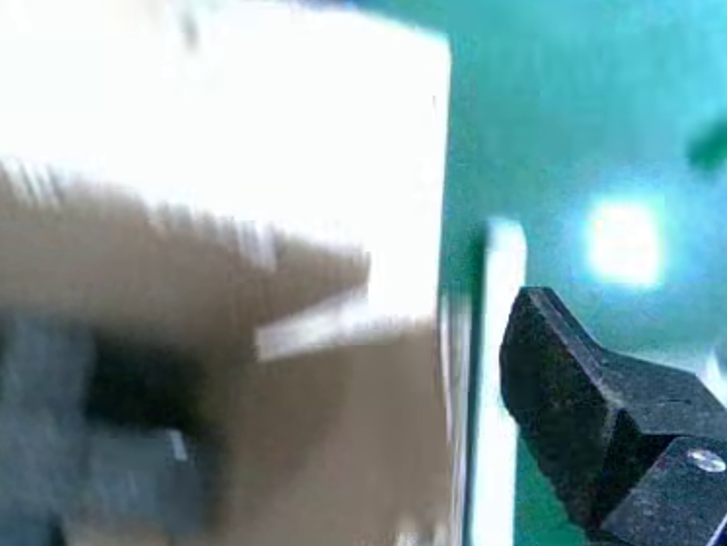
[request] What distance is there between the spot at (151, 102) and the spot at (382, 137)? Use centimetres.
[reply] 15.8 cm.
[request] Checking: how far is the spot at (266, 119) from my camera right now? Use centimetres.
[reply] 53.8 cm.
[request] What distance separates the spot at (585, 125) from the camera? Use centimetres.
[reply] 65.7 cm.
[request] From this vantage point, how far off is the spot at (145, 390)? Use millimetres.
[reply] 400 mm.
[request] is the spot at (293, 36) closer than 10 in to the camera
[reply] Nope.
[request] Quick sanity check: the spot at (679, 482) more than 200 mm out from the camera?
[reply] Nope.
